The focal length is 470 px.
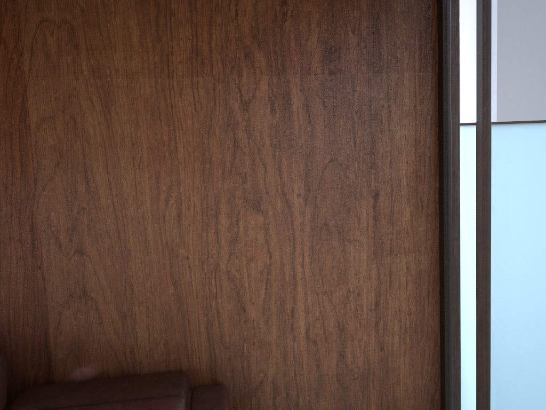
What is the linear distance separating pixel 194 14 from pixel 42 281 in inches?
48.1

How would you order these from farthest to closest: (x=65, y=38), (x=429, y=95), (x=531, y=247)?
(x=429, y=95), (x=65, y=38), (x=531, y=247)

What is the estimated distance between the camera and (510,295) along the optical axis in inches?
64.2

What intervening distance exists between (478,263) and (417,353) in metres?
0.57

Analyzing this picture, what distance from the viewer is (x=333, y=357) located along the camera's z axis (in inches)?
82.3

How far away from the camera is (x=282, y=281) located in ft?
6.65

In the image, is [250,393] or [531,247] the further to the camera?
[250,393]

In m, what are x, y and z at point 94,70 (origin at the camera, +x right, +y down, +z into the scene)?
(-0.73, -0.53, 1.84)

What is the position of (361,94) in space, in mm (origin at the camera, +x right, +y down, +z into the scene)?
(342, -476, 1996)

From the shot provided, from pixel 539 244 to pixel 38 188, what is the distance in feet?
5.94

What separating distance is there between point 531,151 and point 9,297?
6.50 feet

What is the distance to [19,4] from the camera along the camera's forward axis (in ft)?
5.86

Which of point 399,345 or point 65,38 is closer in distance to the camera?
point 65,38

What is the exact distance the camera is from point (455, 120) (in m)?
1.94

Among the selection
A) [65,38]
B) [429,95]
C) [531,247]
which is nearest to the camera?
[531,247]

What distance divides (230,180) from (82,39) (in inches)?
30.8

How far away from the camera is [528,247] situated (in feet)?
5.00

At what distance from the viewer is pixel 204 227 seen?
196cm

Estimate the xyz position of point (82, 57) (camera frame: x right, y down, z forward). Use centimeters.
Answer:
(-77, -58, 183)

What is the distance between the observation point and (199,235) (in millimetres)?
1960

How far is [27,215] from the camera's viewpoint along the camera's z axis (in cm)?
186

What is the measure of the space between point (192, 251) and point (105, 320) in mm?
448
